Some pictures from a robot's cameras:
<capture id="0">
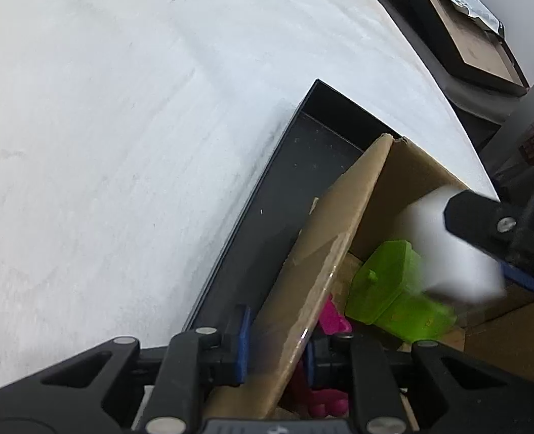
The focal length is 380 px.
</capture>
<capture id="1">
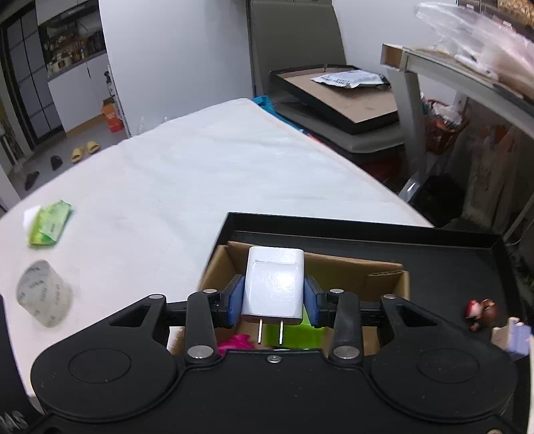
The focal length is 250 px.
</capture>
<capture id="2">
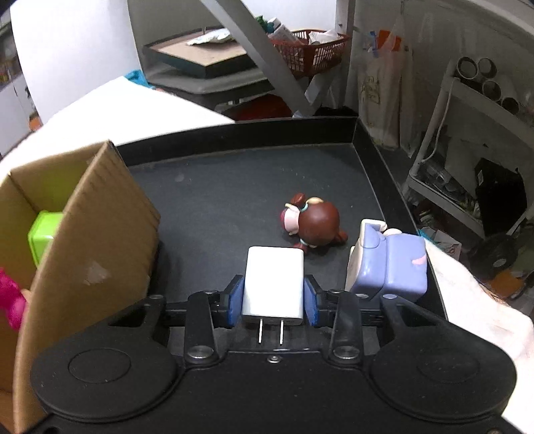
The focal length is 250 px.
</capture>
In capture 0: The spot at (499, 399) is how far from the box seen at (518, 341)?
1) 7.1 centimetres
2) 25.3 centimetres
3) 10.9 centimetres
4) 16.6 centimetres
4
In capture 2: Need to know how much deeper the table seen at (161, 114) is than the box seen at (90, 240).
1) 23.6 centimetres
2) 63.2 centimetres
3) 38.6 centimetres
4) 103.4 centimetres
1
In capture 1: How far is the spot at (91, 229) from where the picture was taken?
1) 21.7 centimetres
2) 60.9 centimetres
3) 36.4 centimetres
3
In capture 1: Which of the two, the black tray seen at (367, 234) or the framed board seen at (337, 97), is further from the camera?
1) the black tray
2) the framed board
2
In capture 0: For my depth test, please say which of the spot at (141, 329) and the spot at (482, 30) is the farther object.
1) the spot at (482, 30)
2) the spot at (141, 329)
1
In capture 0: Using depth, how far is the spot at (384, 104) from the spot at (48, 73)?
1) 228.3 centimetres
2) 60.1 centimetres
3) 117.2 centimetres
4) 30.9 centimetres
4
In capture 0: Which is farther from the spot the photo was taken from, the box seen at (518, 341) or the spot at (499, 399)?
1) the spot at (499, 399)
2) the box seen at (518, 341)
2
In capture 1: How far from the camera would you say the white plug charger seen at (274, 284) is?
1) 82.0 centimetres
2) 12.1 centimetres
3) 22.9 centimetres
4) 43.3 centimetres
2
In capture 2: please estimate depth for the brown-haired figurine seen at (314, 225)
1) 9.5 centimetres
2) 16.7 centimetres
2
